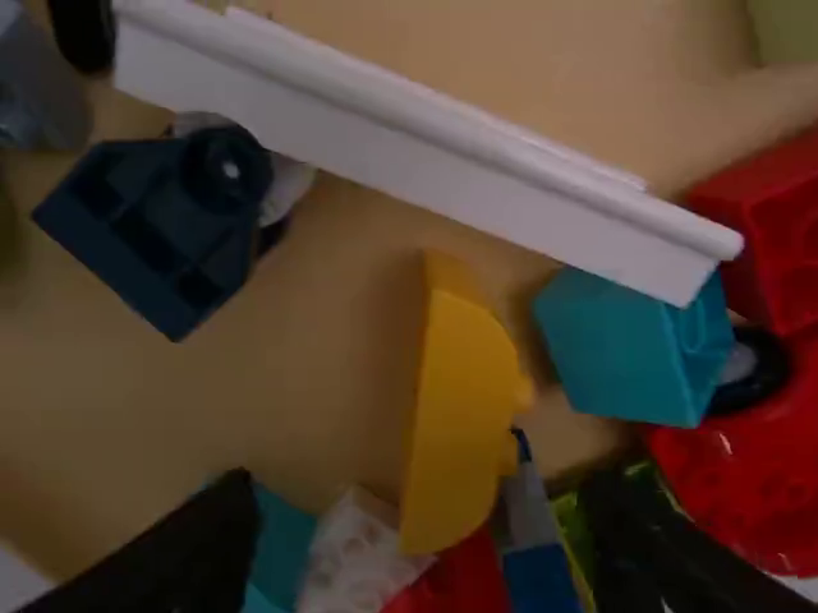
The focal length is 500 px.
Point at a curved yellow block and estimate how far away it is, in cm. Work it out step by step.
Position in the image: (459, 414)
Edge pixels: (416, 403), (520, 413)
Apparent size = sqrt((520 - 416)^2 + (413 - 403)^2) = 104 px
Actual size: about 2.2 cm
Depth = focal length * actual size / apparent size = 500 * 2.2 / 104 = 10.6 cm
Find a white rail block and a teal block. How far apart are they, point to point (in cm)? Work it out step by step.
White rail block: pixel (409, 143), depth: about 7.5 cm
Teal block: pixel (620, 342), depth: about 10.5 cm
Difference in the image plane: about 5.4 cm
Depth difference = 10.5 - 7.5 = 3.0 cm
Straight-line distance = sqrt(difference in the image plane^2 + depth difference^2) = sqrt(5.4^2 + 3.0^2) = 6.2 cm
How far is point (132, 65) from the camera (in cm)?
7.2
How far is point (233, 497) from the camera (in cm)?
8.3
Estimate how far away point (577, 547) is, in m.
0.133
